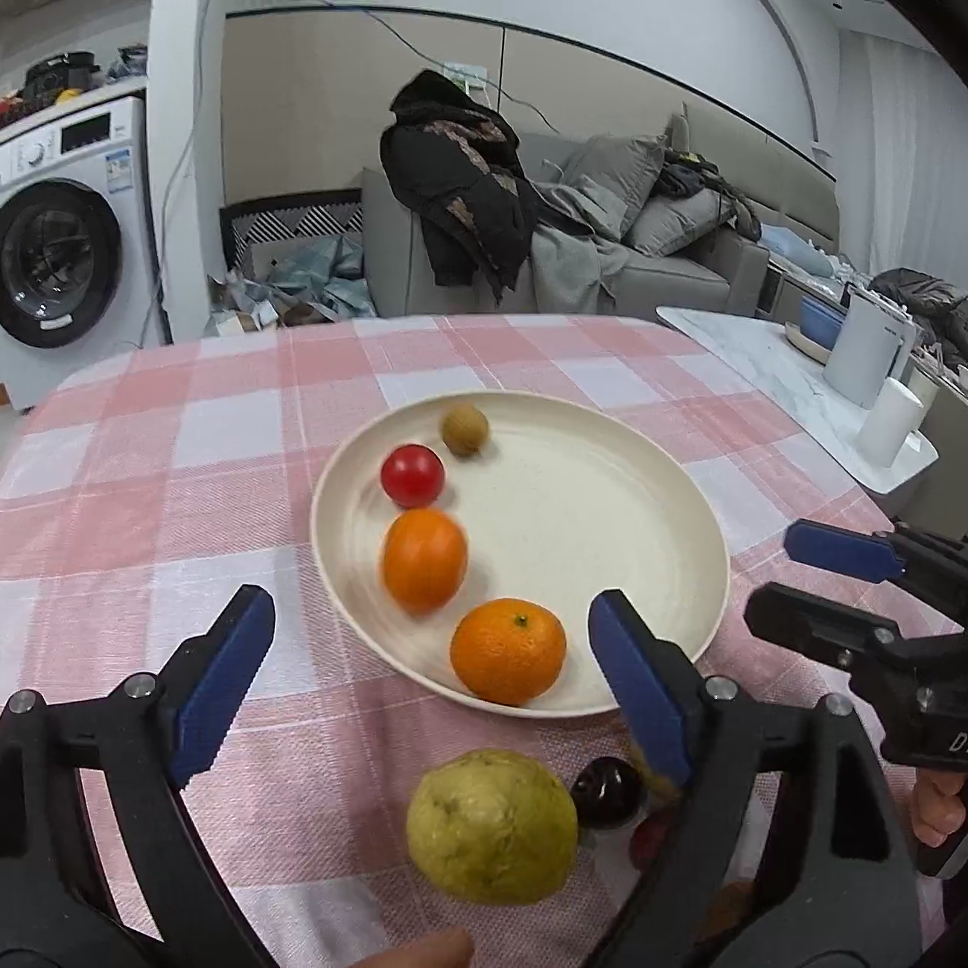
1. With x growing to the right, is centre_x minus the washing machine at pixel (85, 270)'s x less than zero?
no
2. Is it correct to say that the cherry tomato at pixel (412, 472) sits farther from the camera than the heaped dark jacket at pixel (449, 153)?
no
